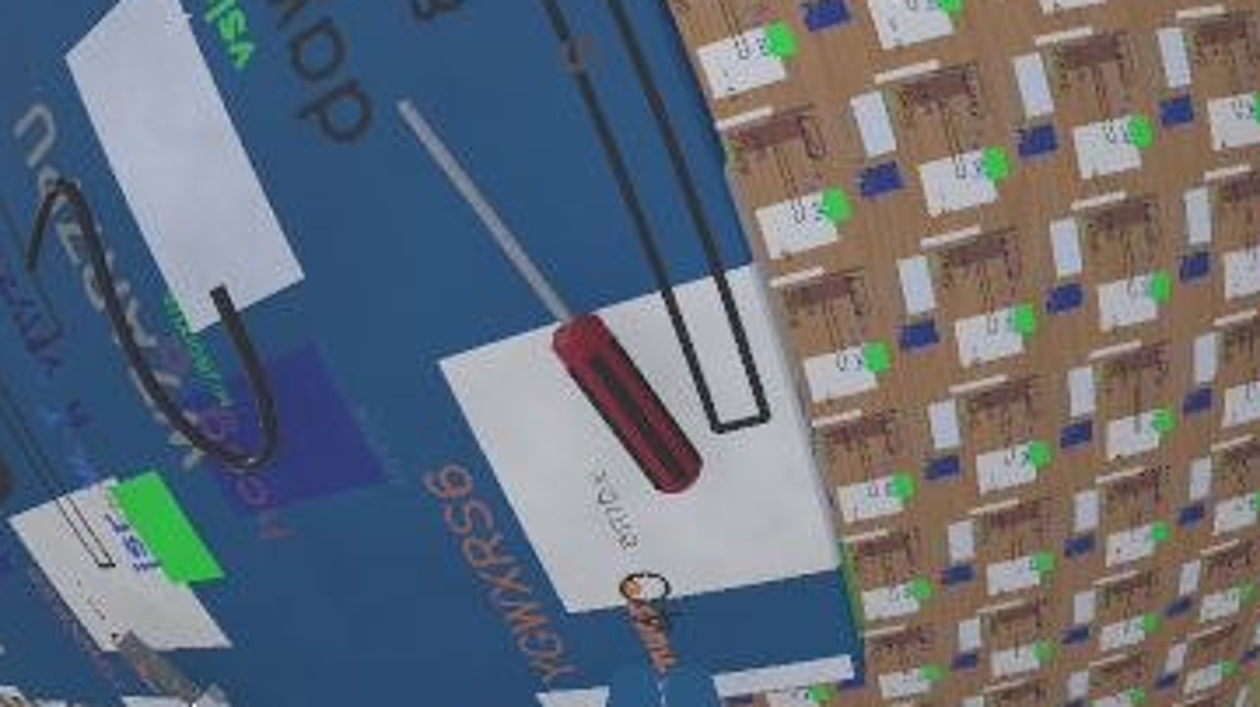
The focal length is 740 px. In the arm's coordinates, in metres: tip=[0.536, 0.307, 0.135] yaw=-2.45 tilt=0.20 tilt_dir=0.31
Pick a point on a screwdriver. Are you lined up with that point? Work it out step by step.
Screwdriver: pixel (593, 355)
Spot straight below the gripper: (721, 337)
Gap right in the image ≈ -0.035 m
Gap up in the image ≈ -0.002 m
Image right, in the arm's axes = (cos(yaw), sin(yaw)) = (cos(-2.45), sin(-2.45)) = (-0.770, -0.638)
Image up, in the arm's axes = (-sin(yaw), cos(yaw)) = (0.638, -0.770)
Move = gap right · image right + gap up · image up = -0.035 · (-0.770, -0.638) + (-0.002) · (0.638, -0.770) = (0.026, 0.024) m
New position = tip + move = (0.536, 0.307) + (0.026, 0.024) = (0.562, 0.331) m
Length of the move = √(0.026² + 0.024²) = 0.035 m
Lined up (within 0.02 m)? 0.035 ≥ 0.02, so no
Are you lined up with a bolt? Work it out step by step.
Bolt: pixel (173, 680)
Spot straight below the gripper: (721, 337)
Gap right in the image ≈ -0.291 m
Gap up in the image ≈ -0.242 m
Image right, in the arm's axes = (cos(yaw), sin(yaw)) = (cos(-2.45), sin(-2.45)) = (-0.770, -0.638)
Image up, in the arm's axes = (-sin(yaw), cos(yaw)) = (0.638, -0.770)
Move = gap right · image right + gap up · image up = -0.291 · (-0.770, -0.638) + (-0.242) · (0.638, -0.770) = (0.070, 0.372) m
New position = tip + move = (0.536, 0.307) + (0.070, 0.372) = (0.606, 0.679) m
Length of the move = √(0.070² + 0.372²) = 0.379 m
Lined up (within 0.02 m)? 0.379 ≥ 0.02, so no
